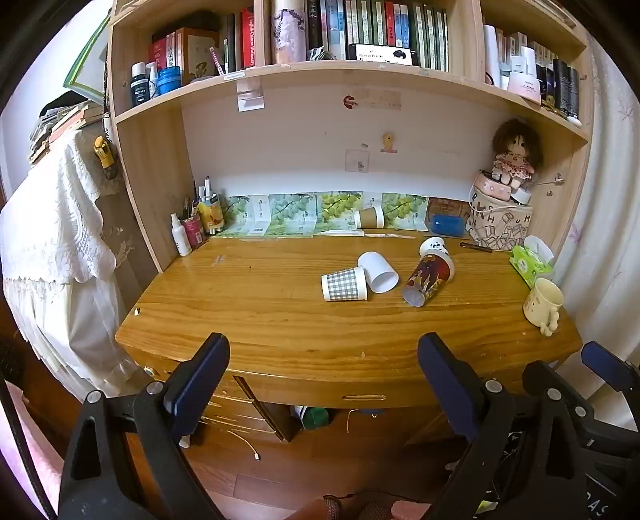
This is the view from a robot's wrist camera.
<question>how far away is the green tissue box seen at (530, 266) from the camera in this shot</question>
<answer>48.8 cm</answer>
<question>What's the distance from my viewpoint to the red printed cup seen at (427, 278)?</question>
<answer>46.2 cm</answer>
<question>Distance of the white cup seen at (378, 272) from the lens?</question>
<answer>49.9 cm</answer>
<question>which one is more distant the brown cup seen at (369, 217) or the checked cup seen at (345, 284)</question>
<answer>the brown cup</answer>
